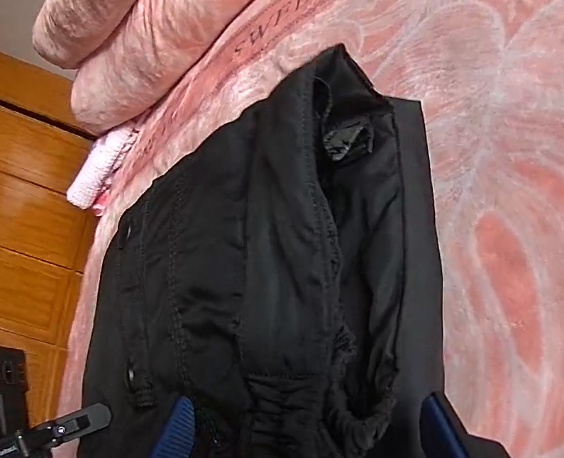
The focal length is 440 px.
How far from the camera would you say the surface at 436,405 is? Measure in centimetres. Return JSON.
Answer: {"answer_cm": 9.7}
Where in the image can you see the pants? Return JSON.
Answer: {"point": [276, 309]}
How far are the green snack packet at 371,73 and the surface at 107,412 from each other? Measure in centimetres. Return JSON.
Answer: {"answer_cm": null}
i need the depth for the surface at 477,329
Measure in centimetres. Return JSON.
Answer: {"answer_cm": 14.7}
